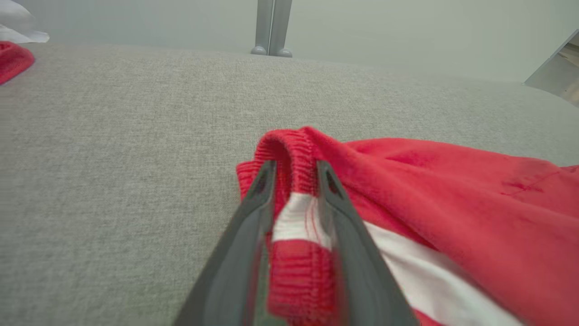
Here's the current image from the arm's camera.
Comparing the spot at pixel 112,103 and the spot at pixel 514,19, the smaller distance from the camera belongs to the spot at pixel 112,103.
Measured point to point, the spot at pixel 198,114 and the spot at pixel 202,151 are 3.6 cm apart.
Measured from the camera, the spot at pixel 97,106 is 15.2 cm away.
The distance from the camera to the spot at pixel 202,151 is 14.3 cm.
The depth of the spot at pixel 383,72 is 29.0 cm.
